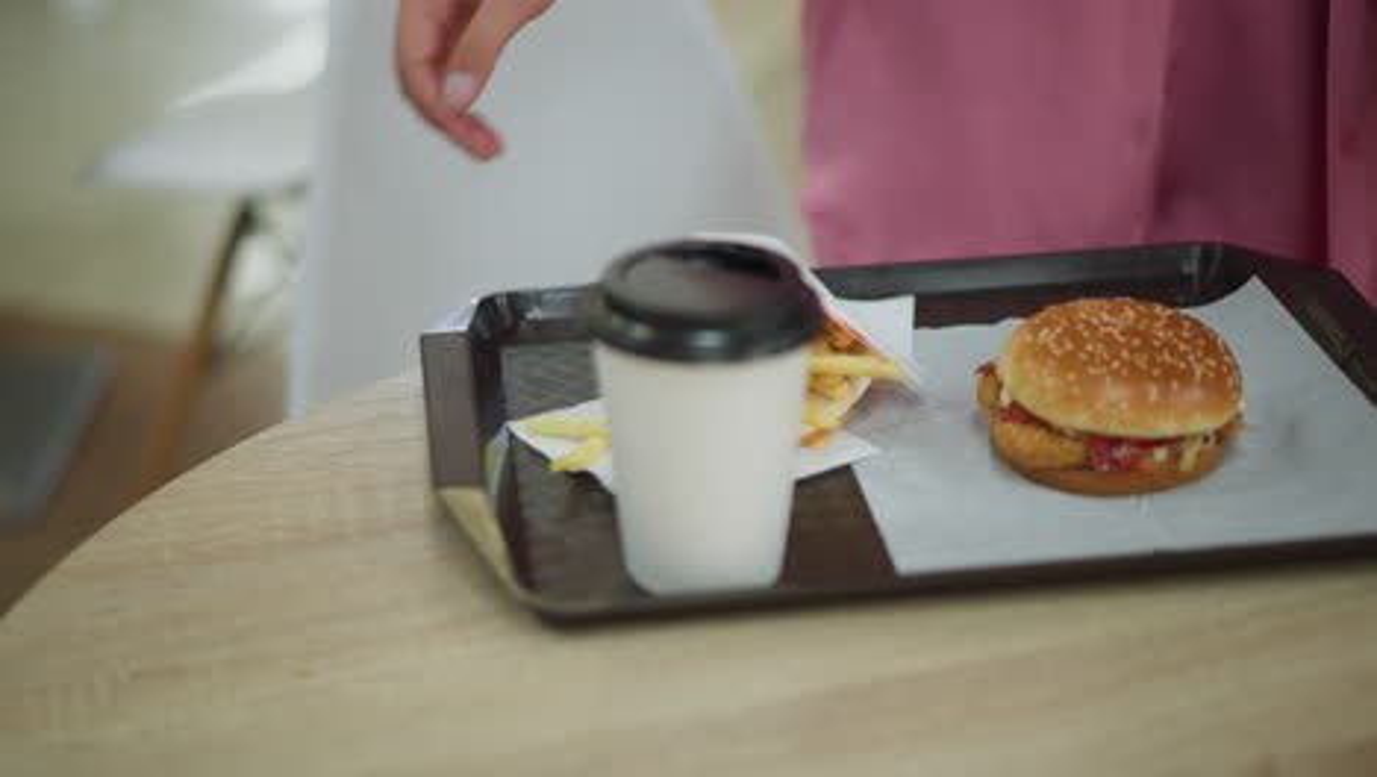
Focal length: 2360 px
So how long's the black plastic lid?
Around 8.5 centimeters
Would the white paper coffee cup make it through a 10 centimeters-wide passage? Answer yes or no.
Yes
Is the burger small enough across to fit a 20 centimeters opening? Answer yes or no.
Yes
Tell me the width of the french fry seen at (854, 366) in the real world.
Around 0.9 centimeters
